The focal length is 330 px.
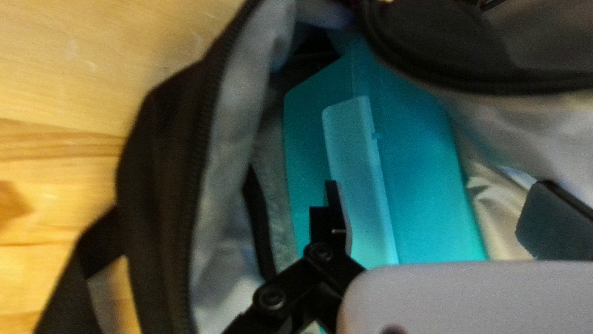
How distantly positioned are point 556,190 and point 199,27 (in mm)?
220

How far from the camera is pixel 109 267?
0.531ft

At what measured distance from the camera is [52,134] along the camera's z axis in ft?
0.512

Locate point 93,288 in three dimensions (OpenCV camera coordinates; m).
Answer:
(-0.097, 0.055, 0.156)

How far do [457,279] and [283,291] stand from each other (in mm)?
48

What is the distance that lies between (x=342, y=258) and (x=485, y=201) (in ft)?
0.384

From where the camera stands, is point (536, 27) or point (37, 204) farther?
point (536, 27)

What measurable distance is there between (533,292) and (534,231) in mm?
83

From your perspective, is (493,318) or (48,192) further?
(48,192)

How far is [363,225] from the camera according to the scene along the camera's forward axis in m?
0.152

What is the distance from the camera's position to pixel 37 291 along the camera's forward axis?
143 millimetres

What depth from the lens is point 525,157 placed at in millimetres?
143

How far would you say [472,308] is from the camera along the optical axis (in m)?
0.069

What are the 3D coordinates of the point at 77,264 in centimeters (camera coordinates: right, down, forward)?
(-10.1, 4.2, 15.0)

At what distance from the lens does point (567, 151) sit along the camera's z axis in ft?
0.424

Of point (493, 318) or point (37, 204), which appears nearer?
point (493, 318)

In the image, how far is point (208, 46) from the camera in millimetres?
221

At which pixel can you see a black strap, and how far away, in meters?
[98, 244], 0.158 meters
